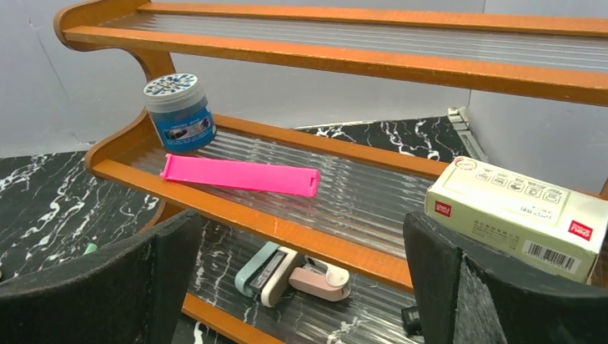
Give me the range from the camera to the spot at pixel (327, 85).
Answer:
I'd say 70.1 cm.
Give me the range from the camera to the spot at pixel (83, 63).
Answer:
I'd say 68.4 cm.
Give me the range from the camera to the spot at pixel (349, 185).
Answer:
I'd say 34.2 cm.
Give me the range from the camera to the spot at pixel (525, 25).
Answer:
I'd say 22.6 cm.
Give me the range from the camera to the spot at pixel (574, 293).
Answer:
I'd say 5.5 cm.
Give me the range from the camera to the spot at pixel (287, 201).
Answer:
I'd say 32.6 cm.
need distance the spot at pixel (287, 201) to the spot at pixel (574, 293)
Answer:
roughly 27.7 cm
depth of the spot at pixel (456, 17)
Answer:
I'd estimate 25.2 cm.
